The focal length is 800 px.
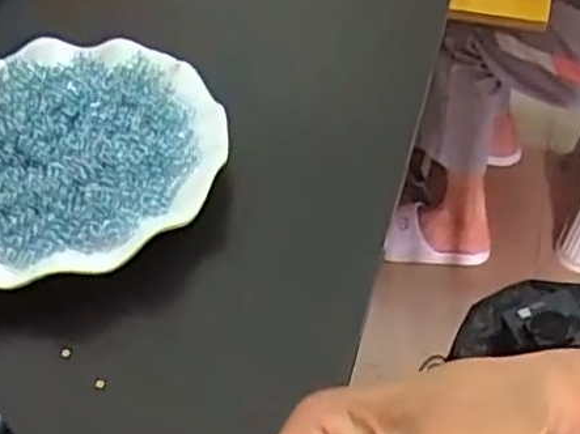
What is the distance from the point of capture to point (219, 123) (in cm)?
44.1

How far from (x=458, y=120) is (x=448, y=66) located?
4.13 inches

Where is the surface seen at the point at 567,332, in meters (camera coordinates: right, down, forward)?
(0.279, 0.117, 0.803)

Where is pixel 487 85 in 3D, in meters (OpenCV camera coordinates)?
(0.280, -0.186, 1.144)

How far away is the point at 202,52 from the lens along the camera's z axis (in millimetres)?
823

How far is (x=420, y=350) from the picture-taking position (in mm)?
1242

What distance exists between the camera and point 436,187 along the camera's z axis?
1289mm

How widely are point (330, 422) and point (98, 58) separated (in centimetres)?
28.7

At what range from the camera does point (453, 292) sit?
52.06 inches

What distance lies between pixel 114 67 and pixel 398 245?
0.906 m

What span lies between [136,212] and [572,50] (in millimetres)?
860

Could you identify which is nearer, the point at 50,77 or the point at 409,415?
the point at 409,415

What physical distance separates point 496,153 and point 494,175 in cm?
5.3

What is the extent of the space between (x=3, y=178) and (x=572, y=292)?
64.6 centimetres

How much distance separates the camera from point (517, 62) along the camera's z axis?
110.7 centimetres

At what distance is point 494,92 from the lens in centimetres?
115.2

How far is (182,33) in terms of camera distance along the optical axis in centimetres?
80.2

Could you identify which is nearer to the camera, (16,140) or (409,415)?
(409,415)

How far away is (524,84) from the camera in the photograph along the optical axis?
3.714ft

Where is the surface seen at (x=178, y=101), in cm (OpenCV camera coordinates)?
(-6.2, -6.5, 45.1)
